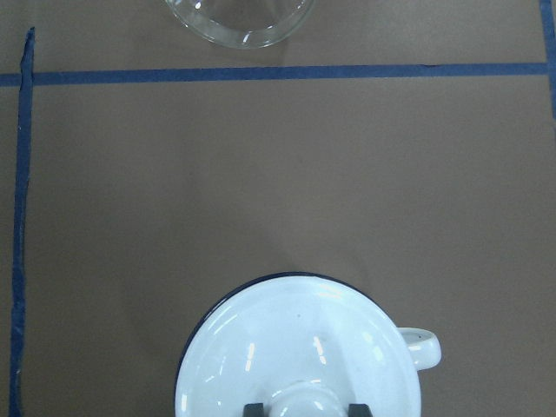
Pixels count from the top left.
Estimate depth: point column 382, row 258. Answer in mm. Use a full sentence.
The distance between the lens and point column 382, row 258 is 322 millimeters.
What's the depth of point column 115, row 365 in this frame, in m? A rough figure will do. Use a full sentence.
In camera coordinates, point column 115, row 365 has a depth of 0.30 meters.
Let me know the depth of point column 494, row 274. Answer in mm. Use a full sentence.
Point column 494, row 274 lies at roughly 324 millimeters from the camera.
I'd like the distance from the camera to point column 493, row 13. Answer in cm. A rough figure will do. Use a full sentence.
The range from the camera to point column 493, row 13 is 35 centimeters.
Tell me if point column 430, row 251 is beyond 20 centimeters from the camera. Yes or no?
yes
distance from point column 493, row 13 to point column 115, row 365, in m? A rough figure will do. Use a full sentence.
The straight-line distance between point column 493, row 13 and point column 115, row 365 is 0.42 meters.
